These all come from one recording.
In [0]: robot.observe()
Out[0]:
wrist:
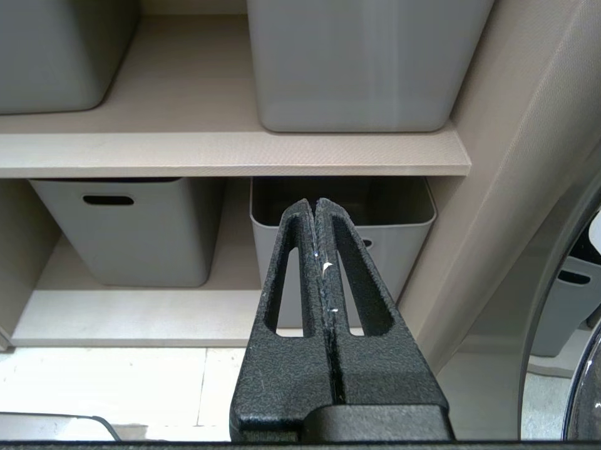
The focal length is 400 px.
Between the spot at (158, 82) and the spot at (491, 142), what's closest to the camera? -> Looks like the spot at (491, 142).
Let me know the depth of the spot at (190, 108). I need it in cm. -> Somewhere near 52.9 centimeters.
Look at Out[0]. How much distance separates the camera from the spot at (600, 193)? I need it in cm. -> I'd say 28.3 centimeters.
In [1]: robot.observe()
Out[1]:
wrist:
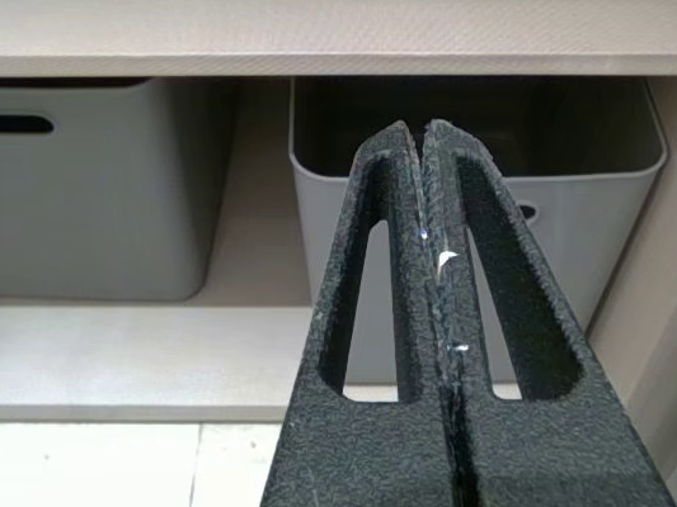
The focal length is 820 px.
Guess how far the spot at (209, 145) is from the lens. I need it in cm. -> 81.1 centimeters.
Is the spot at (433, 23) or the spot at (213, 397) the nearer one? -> The spot at (433, 23) sits closer.
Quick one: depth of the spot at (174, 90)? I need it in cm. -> I'd estimate 63.9 centimeters.
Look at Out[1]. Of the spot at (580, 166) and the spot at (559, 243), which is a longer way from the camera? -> I'd go with the spot at (580, 166).
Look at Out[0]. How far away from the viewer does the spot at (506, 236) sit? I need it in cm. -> Maybe 46.6 centimeters.
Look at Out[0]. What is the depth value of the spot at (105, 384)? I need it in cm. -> That's 71.1 centimeters.
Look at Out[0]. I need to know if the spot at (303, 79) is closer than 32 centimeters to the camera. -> no
